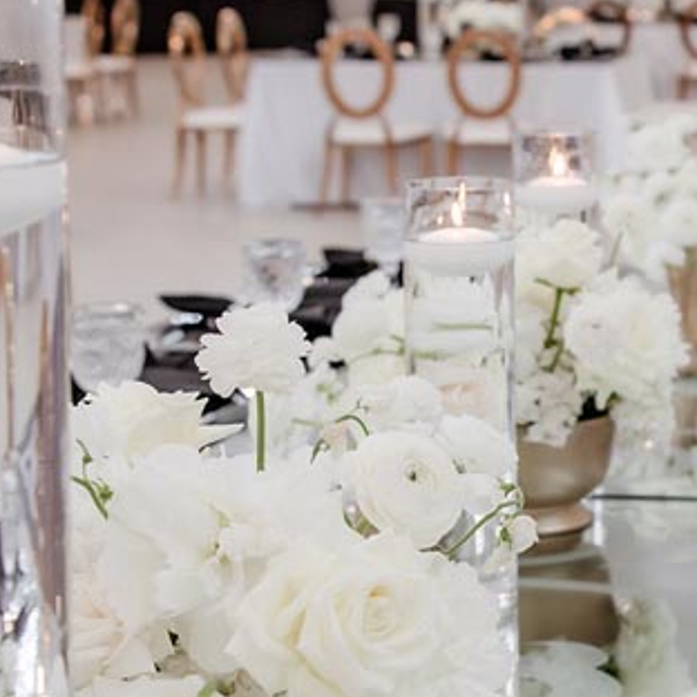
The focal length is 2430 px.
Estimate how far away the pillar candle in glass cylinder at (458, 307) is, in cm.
205.1
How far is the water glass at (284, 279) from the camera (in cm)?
336.3
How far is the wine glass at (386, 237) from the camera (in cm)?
368.0
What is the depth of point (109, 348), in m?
2.891
